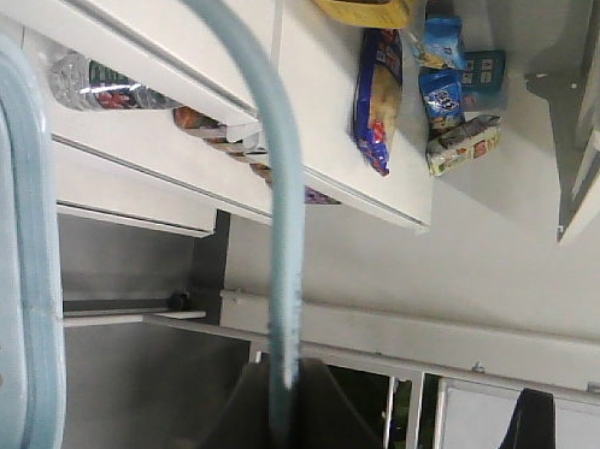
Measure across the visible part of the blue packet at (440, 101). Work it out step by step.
Real size: about 7.3 cm
Edges: (424, 103), (462, 99)
Size in pixels = sqrt((462 - 424)^2 + (103 - 99)^2) = 38 px
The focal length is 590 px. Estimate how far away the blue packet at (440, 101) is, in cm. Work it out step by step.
Distance from the camera = focal length * real size / size in pixels = 590 * 7.3 / 38 = 113.3 cm
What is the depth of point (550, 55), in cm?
118.3
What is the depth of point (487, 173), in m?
1.454
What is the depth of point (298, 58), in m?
0.591
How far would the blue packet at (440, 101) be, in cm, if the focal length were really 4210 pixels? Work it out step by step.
Distance from the camera = focal length * real size / size in pixels = 4210 * 7.3 / 38 = 808.8 cm
